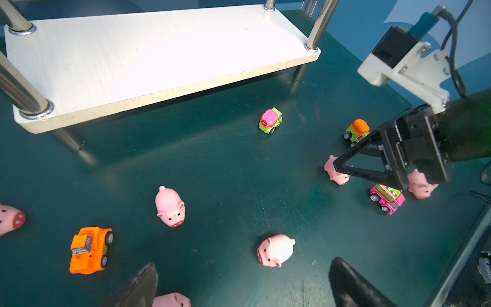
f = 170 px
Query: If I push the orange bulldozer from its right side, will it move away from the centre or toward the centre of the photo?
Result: Away from the centre.
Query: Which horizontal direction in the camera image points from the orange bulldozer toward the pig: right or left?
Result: Right.
